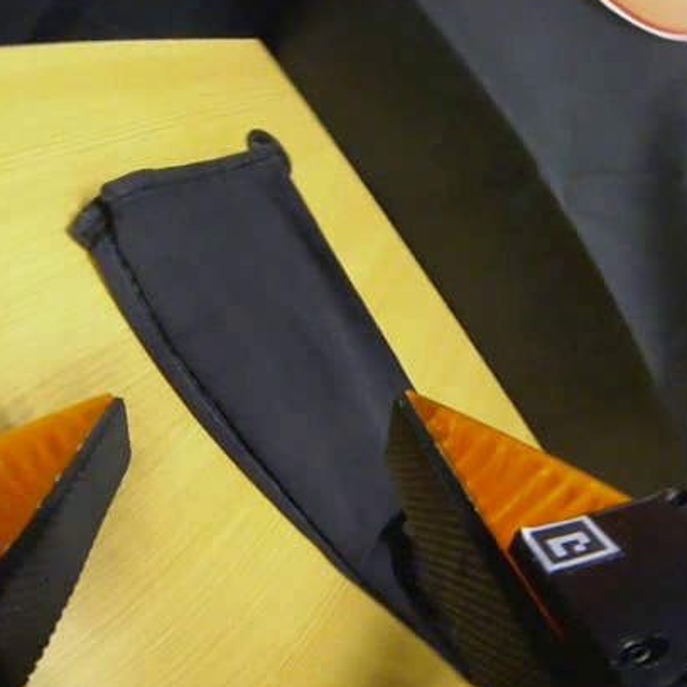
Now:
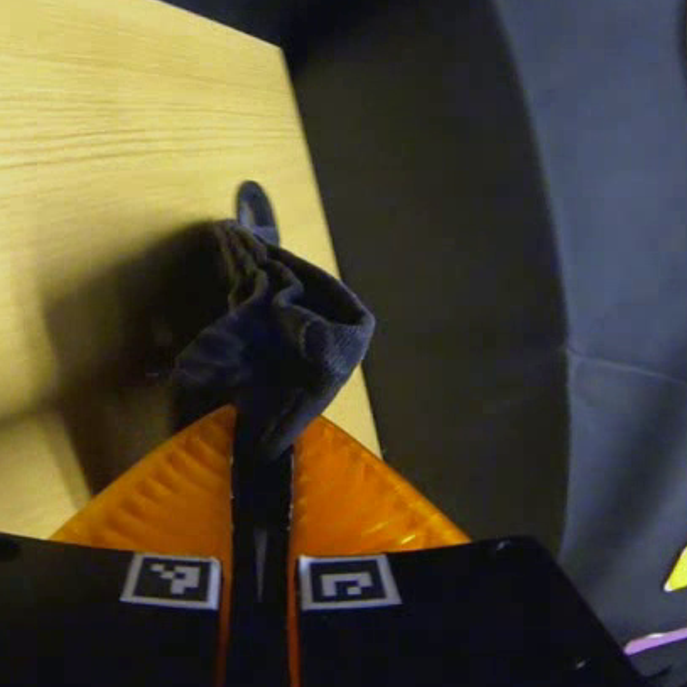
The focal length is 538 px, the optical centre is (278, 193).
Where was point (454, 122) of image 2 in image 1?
[393, 55]
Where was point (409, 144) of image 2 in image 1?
[370, 85]
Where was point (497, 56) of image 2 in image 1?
out of view
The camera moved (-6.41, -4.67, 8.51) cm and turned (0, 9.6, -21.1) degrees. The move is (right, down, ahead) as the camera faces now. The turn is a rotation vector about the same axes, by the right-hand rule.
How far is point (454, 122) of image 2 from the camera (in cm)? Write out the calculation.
Same point in image 1: (393, 55)
Lens distortion: too large to triangulate
Depth by eye ≈ 39.4 cm
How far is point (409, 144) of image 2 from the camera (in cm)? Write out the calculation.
Same point in image 1: (370, 85)
Lens distortion: too large to triangulate
Depth by eye ≈ 42.2 cm
